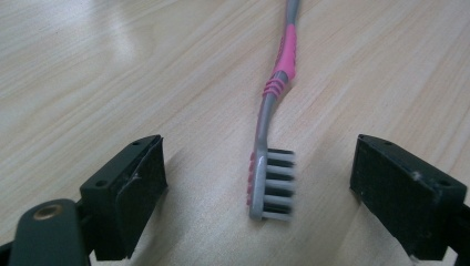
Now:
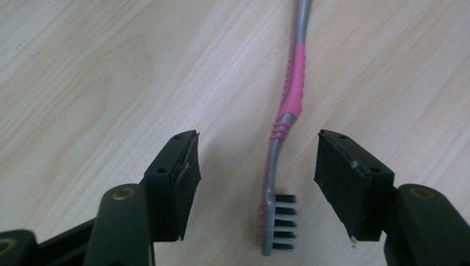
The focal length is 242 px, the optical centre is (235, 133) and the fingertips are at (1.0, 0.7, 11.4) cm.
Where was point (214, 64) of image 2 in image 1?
[211, 46]
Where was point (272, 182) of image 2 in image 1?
[263, 130]
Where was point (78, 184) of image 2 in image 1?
[44, 138]
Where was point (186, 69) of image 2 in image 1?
[185, 48]
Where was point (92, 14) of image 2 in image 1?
[113, 11]
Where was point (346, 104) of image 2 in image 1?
[341, 79]
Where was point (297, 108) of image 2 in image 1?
[290, 69]
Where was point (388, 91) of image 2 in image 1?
[381, 71]
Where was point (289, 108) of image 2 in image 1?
[282, 68]
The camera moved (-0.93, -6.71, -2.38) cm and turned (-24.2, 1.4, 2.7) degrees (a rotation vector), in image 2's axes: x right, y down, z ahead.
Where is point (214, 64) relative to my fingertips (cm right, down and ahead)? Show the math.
In image 1: (211, 46)
Lens distortion: small
With the camera's turn undone = (211, 46) rotated by (24.2, -1.4, -2.7) degrees = (188, -99)
Disparity in y = -99 − 64 = -163 px
Pixels from centre = -99 − 133 = -232 px
Depth = (focal length × move down − pixels from centre × move ahead) ÷ disparity = (242 × (-6.71) − (-232) × (-2.38)) ÷ (-163) = (-1623.82 − 552.16) ÷ (-163) = -2175.98 ÷ (-163) = 13.3 cm
Right of the camera = (x − centre x) × depth ÷ focal length = (214 − 235) × 13.3 ÷ 242 = -1.2 cm
Down from the camera = (y − centre y) × depth ÷ focal length = (64 − 133) × 13.3 ÷ 242 = -3.8 cm
From the fingertips = (right, down, depth) − fingertips = (-1.2, -3.8, 13.3) − (1.0, 0.7, 11.4) = (-2.2, -4.5, 1.9) cm
If I closed now, would that point be between the fingertips? no
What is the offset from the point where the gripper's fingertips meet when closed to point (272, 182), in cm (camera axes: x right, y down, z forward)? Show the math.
In image 1: (263, 130)
Lens distortion: small
With the camera's turn undone = (263, 130) rotated by (24.2, -1.4, -2.7) degrees = (257, 19)
Disparity in y = 19 − 182 = -163 px
Pixels from centre = 19 − 133 = -114 px
Depth = (focal length × move down − pixels from centre × move ahead) ÷ disparity = (242 × (-6.71) − (-114) × (-2.38)) ÷ (-163) = (-1623.82 − 271.32) ÷ (-163) = -1895.14 ÷ (-163) = 11.6 cm
Right of the camera = (x − centre x) × depth ÷ focal length = (272 − 235) × 11.6 ÷ 242 = 1.8 cm
Down from the camera = (y − centre y) × depth ÷ focal length = (182 − 133) × 11.6 ÷ 242 = 2.3 cm
From the fingertips = (right, down, depth) − fingertips = (1.8, 2.3, 11.6) − (1.0, 0.7, 11.4) = (0.8, 1.6, 0.2) cm
If I closed now, would that point be between the fingertips? maybe
